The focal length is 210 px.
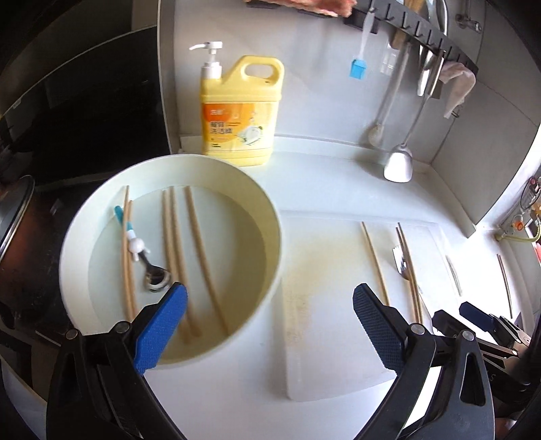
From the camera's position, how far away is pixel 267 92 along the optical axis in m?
0.287

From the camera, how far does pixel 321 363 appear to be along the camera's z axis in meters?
0.195

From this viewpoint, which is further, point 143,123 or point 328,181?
point 328,181

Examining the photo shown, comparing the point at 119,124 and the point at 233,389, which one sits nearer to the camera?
the point at 233,389

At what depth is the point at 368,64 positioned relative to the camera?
30.2cm

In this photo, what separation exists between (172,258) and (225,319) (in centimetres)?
10.0

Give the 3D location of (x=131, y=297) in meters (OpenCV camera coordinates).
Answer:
(-0.167, 0.084, 0.197)

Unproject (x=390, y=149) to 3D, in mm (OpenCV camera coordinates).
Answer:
(326, -210, 471)

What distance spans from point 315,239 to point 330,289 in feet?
0.264

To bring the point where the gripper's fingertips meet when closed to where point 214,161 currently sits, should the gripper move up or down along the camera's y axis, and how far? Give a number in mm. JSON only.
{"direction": "up", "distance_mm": 129}

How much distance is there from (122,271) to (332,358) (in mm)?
279

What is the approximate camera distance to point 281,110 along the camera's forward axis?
0.391m

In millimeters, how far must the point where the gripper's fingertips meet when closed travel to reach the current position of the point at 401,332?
86

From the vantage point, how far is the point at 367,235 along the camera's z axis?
31.8cm

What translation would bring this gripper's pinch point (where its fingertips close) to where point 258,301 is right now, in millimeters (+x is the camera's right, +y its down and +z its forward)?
(-13, 48, 89)

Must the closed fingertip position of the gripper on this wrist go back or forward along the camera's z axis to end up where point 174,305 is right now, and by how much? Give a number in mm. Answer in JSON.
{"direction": "back", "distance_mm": 41}

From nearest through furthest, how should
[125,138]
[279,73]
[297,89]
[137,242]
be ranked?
1. [137,242]
2. [279,73]
3. [125,138]
4. [297,89]

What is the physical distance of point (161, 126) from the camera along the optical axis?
0.305m

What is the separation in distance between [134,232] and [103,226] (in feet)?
0.242

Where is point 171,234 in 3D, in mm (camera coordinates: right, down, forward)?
(-135, 11, 259)

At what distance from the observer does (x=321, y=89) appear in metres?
0.356

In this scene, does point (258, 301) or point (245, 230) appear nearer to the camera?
point (258, 301)

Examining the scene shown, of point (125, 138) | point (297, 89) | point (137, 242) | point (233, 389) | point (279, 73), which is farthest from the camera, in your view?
point (297, 89)

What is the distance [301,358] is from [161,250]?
218 mm

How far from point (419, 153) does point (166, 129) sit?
2.185 ft

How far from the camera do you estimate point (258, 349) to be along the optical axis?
0.207 meters

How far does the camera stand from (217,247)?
260 mm
